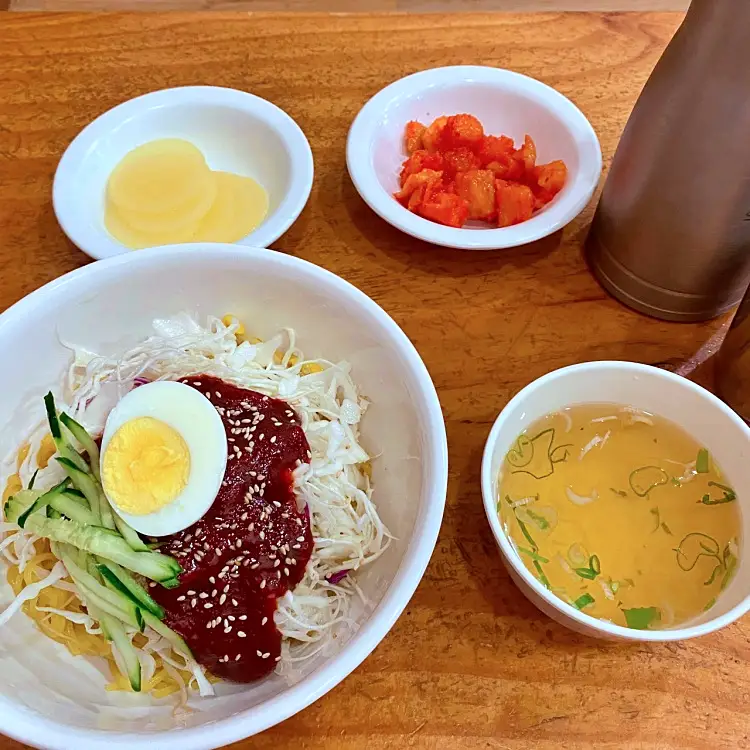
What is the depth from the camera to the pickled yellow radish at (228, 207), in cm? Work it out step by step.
Edges: (193, 241), (264, 189)
Real size across the line of sight ≈ 4.4 cm
Size in pixels = √((264 - 193)² + (241 - 189)²) = 88 px
Focal length ≈ 880 px
Depth = focal length × real size / size in pixels = 880 × 4.4 / 88 = 44.0 cm
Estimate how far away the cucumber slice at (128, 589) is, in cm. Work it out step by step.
Edges: (95, 557), (163, 613)
Real size across the line of sight ≈ 3.0 cm
Size in pixels = √((163 - 95)² + (613 - 557)²) = 88 px
Depth = focal length × real size / size in pixels = 880 × 3.0 / 88 = 30.0 cm
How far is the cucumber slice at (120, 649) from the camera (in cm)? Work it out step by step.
Edges: (95, 606), (139, 691)
Real size across the line of sight ≈ 3.3 cm
Size in pixels = √((139 - 95)² + (691 - 606)²) = 96 px
Depth = focal length × real size / size in pixels = 880 × 3.3 / 96 = 30.2 cm
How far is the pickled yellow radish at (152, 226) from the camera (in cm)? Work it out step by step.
Edges: (104, 217), (197, 227)
Real size across the line of sight ≈ 4.5 cm
Size in pixels = √((197 - 104)² + (227 - 217)²) = 94 px
Depth = focal length × real size / size in pixels = 880 × 4.5 / 94 = 42.1 cm
